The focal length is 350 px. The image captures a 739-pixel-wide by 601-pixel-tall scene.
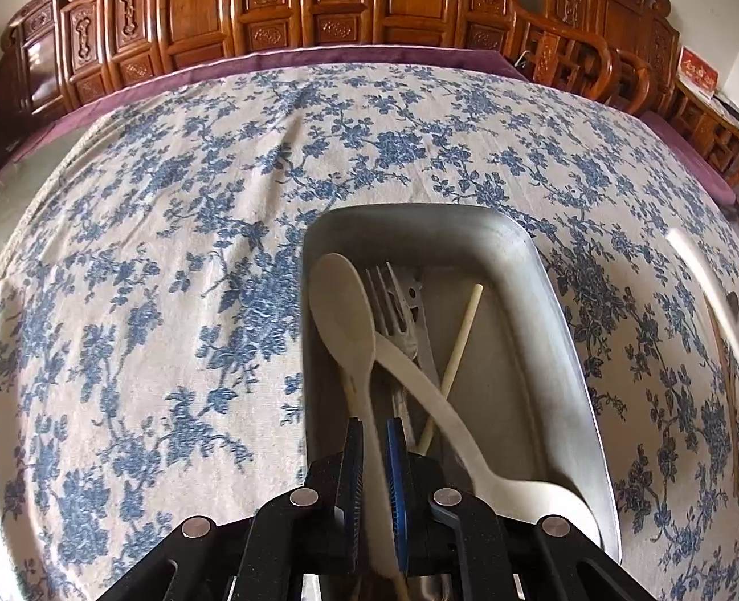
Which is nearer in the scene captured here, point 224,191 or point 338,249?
point 338,249

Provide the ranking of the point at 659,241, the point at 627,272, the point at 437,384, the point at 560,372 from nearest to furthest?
the point at 560,372
the point at 437,384
the point at 627,272
the point at 659,241

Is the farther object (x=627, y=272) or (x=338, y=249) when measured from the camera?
(x=627, y=272)

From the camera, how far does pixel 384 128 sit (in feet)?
1.112

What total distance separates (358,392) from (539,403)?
9.9 centimetres

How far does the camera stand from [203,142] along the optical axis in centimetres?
32.9

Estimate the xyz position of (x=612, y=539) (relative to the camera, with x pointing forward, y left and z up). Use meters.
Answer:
(0.093, -0.102, -0.095)

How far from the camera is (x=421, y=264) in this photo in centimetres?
21.7

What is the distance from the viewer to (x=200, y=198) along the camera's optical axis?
27.2 centimetres

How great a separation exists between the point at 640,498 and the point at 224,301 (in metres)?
0.296

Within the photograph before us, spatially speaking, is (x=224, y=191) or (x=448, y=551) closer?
(x=448, y=551)

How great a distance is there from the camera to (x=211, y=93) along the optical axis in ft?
1.362

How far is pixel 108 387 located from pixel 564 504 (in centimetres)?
26.7

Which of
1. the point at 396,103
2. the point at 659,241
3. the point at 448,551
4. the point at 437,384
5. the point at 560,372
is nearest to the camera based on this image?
the point at 448,551

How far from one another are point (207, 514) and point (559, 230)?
0.322 meters

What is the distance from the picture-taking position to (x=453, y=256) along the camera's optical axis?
0.214 m

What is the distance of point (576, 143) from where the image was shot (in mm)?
370

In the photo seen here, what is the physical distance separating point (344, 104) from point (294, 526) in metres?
0.418

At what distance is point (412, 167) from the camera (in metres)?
0.297

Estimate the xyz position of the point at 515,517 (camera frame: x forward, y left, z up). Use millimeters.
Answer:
(124, -65, -94)

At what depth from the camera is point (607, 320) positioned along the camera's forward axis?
8.47 inches

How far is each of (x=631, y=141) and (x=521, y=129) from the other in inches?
10.55

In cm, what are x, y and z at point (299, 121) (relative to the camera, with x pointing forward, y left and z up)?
(34.6, 7.6, 19.9)
